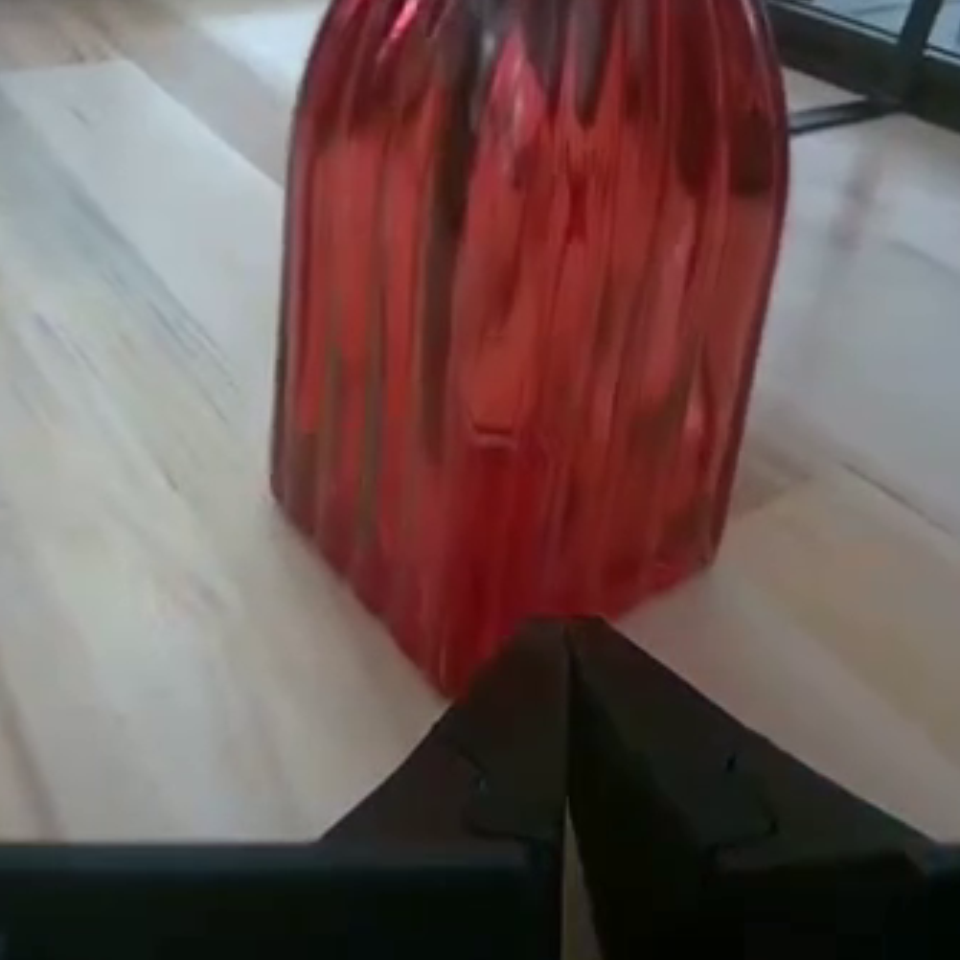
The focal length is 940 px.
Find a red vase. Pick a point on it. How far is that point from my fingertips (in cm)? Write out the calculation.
Where the fingertips would meet: at (561, 650), depth: about 10.9 cm
Red vase: at (541, 139), depth: about 8.8 cm
Ahead = object depth - fingertip depth = 8.8 - 10.9 = -2.1 cm
Right of the fingertips: about -0.4 cm
Down from the fingertips: about -5.2 cm
Total distance = sqrt(ahead^2 + right^2 + down^2) = sqrt((-2.1)^2 + (-0.4)^2 + (-5.2)^2) = 5.6 cm
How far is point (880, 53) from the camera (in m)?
0.330
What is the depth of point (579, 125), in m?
0.089
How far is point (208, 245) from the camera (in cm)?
21.3
